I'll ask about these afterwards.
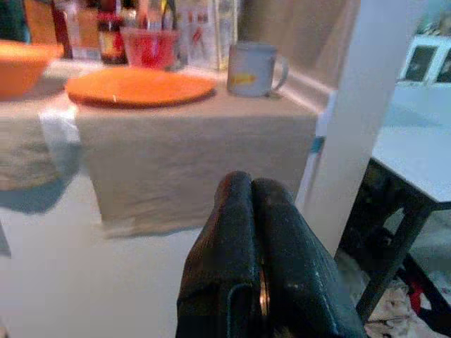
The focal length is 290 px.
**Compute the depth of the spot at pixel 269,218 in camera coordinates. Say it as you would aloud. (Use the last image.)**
Three inches.

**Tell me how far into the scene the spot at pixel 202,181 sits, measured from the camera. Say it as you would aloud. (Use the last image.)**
Seventeen inches.

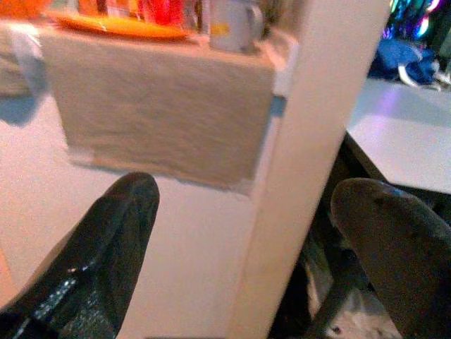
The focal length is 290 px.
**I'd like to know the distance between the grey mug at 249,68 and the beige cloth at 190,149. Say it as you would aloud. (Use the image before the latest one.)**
Seven inches.

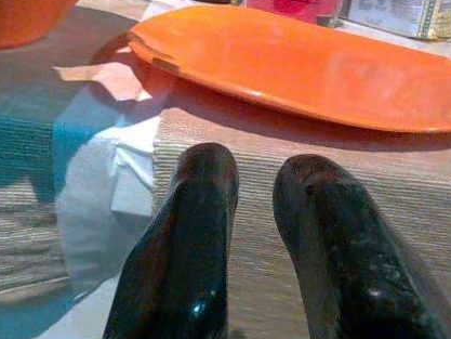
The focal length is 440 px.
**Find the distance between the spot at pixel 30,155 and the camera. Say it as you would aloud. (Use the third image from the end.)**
Thirteen inches.

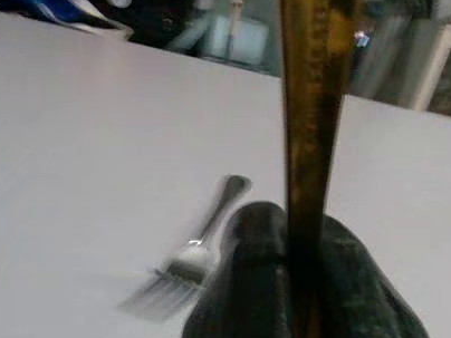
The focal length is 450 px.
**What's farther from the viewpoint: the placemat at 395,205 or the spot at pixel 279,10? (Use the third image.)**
The spot at pixel 279,10.

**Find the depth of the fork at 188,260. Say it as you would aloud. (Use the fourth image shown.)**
Ten inches.

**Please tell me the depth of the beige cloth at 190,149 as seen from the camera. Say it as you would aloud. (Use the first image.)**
Fifteen inches.

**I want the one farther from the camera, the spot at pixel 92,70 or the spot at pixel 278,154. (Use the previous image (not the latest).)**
The spot at pixel 92,70.

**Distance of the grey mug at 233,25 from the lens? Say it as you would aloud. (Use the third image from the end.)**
Eighteen inches.

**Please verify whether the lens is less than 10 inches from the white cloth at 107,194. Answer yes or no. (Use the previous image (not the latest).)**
Yes.

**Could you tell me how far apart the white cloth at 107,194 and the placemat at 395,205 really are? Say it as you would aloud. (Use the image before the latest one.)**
Five inches.

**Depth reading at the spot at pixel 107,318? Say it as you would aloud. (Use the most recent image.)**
Eight inches.

